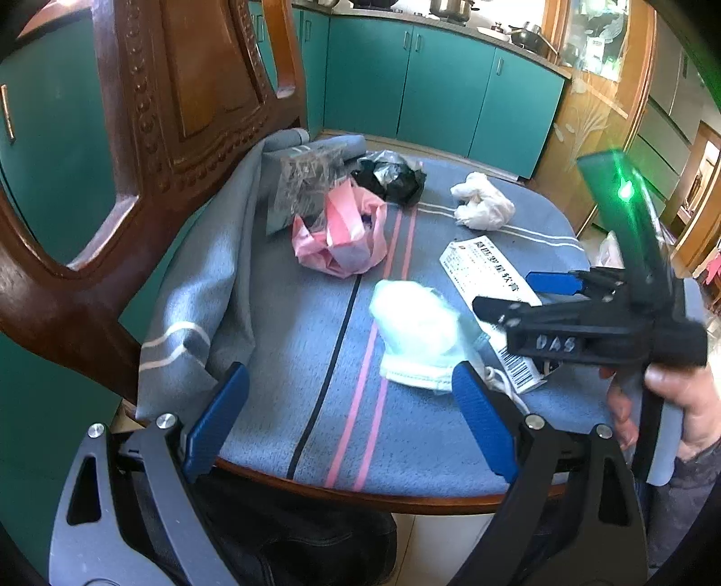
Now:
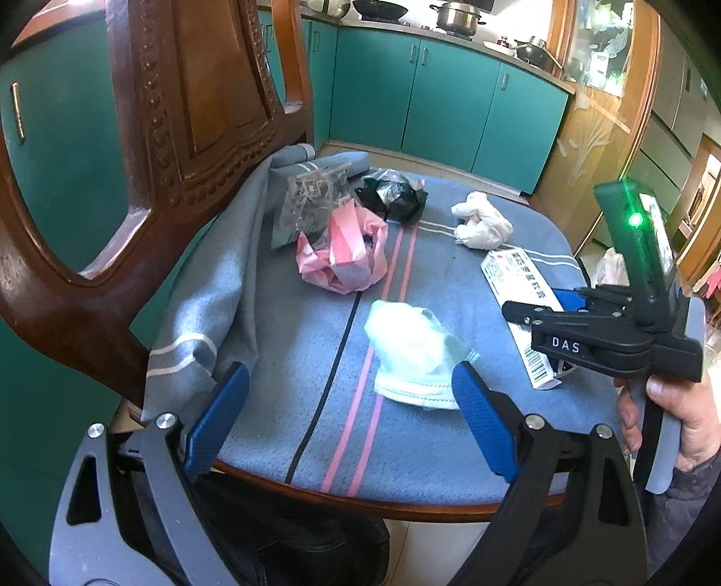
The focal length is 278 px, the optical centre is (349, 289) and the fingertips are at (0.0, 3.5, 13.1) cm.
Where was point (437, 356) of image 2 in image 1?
[450, 335]
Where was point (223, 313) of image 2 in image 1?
[215, 300]
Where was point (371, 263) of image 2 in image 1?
[371, 244]
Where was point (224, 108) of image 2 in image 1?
[214, 93]
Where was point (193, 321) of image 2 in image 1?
[184, 309]
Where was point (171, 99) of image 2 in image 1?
[158, 84]
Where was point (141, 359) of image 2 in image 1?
[133, 354]
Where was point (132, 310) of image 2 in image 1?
[122, 301]
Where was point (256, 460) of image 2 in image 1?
[255, 456]
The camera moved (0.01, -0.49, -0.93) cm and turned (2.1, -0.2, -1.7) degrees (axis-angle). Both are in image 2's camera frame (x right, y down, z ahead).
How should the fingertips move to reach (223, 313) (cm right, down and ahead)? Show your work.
Same point in image 1: (215, 300)
Lens distortion: small
With the camera's turn undone = (215, 300) rotated by (-2.1, 0.2, 1.7) degrees = (216, 306)
Shift in x = 216 - 223 = -7 px, too small to triangulate
Depth ≈ 14.9 cm
Right of the camera ≈ -7.3 cm
Down from the camera ≈ 1.4 cm
From the fingertips = (right, down, depth) - fingertips = (-7.3, 1.4, 14.9) - (0.0, 3.5, 13.1) = (-7.3, -2.1, 1.8) cm
Would the fingertips close on that exact spot? no
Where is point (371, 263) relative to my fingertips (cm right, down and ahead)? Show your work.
Same point in image 1: (371, 244)
Lens distortion: small
With the camera's turn undone = (371, 244) rotated by (-2.1, 0.2, 1.7) degrees = (373, 255)
Shift in y = 255 - 263 = -8 px, too small to triangulate
Depth ≈ 19.9 cm
Right of the camera = (x - centre x) * depth / focal length = (371 - 349) * 19.9 / 278 = 1.6 cm
Down from the camera = (y - centre y) * depth / focal length = (263 - 289) * 19.9 / 278 = -1.9 cm
From the fingertips = (right, down, depth) - fingertips = (1.6, -1.9, 19.9) - (0.0, 3.5, 13.1) = (1.6, -5.4, 6.8) cm
Would the fingertips close on that exact spot? no
